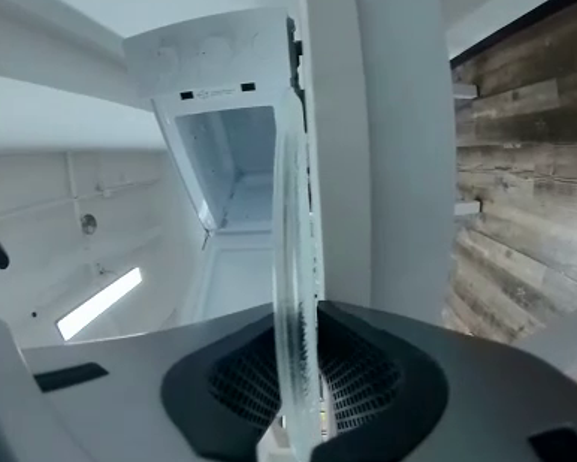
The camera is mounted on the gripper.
How far does the spot at (x=198, y=241) lie from the point of view of this shot? Report lengths in centimetres. Use a full sentence. -> The spot at (x=198, y=241) appears at a camera distance of 363.9 centimeters.
Which one's further back, the spot at (x=138, y=105) or the spot at (x=210, y=239)? Use a full sentence. -> Between the spot at (x=138, y=105) and the spot at (x=210, y=239), the more distant from the lens is the spot at (x=138, y=105).
What depth would a depth sensor at the camera report for the spot at (x=202, y=346)? Report lengths in centimetres. Use a full sentence. -> By my estimate, the spot at (x=202, y=346) is 7.2 centimeters from the camera.
which of the spot at (x=180, y=78) and the spot at (x=253, y=287) does the camera see from farther away
Use a full sentence. -> Of the spot at (x=180, y=78) and the spot at (x=253, y=287), the more distant from the viewpoint is the spot at (x=253, y=287).
distance camera the spot at (x=207, y=166)
Report lengths in centimetres. Use a full sentence. -> In this image, the depth of the spot at (x=207, y=166) is roughly 47.6 centimeters.
Estimate the true distance between the spot at (x=207, y=166) and the spot at (x=210, y=239). Report lengths in centimetres. Use a full sentence. -> The estimated distance from the spot at (x=210, y=239) to the spot at (x=207, y=166) is 17.2 centimeters.
